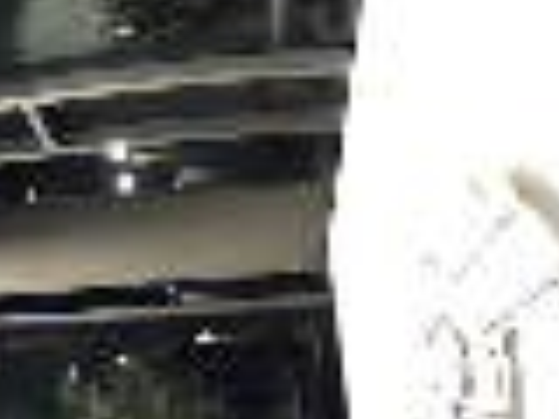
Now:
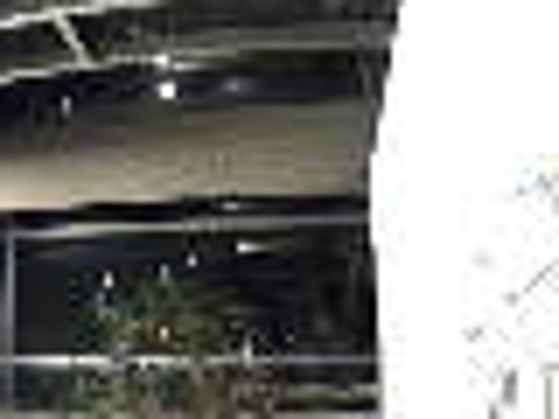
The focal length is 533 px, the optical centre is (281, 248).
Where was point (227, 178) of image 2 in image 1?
[183, 263]
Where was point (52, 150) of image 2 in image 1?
[13, 239]
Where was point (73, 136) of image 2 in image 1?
[33, 225]
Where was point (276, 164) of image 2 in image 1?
[229, 248]
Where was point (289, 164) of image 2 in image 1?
[243, 248]
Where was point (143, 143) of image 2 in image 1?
[101, 231]
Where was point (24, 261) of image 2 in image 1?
out of view
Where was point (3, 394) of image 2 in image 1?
out of view
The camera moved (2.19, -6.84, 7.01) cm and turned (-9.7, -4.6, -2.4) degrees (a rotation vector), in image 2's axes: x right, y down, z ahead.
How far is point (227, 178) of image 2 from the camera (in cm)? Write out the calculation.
Match in image 1: (183, 263)
Lens distortion: small
Without the rotation = (183, 263) rotated by (9.7, 4.6, 2.4) degrees = (227, 169)
Shift in y = 169 - 178 = -9 px, too small to triangulate
Depth ≈ 307.1 cm
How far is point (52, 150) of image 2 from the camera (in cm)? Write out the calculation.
Match in image 1: (13, 239)
Lens distortion: too large to triangulate
Depth ≈ 307.2 cm
